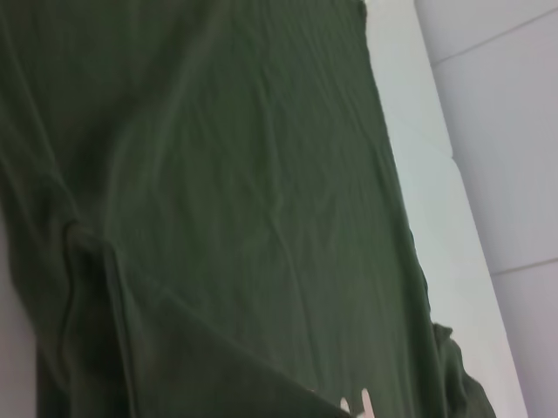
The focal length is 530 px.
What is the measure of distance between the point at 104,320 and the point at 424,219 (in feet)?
1.623

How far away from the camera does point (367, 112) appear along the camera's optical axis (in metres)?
0.577

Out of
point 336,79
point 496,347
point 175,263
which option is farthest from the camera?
point 496,347

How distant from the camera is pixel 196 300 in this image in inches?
10.58

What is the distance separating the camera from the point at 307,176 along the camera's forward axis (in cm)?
41.7

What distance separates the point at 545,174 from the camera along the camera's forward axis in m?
0.839

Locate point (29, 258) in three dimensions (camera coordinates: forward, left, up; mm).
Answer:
(201, 92, -17)

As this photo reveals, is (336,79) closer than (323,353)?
No

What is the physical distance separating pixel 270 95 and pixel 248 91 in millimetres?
30

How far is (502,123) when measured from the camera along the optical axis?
88.2cm

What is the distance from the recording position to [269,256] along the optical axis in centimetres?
33.7

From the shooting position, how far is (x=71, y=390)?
0.199m

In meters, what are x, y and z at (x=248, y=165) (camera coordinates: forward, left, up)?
(0.350, 0.017, 0.031)

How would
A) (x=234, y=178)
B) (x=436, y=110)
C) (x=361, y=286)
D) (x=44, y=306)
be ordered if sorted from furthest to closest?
(x=436, y=110) > (x=361, y=286) > (x=234, y=178) > (x=44, y=306)

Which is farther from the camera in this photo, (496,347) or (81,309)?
(496,347)

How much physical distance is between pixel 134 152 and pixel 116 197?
30mm

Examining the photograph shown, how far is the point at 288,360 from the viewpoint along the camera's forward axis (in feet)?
1.043

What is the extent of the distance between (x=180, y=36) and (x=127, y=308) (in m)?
0.182

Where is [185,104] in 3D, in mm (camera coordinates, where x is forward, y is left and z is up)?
(313, 52, 64)

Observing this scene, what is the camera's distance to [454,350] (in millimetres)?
548

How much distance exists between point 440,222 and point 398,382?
326 mm

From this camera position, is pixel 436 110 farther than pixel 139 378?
Yes

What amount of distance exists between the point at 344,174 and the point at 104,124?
265 millimetres
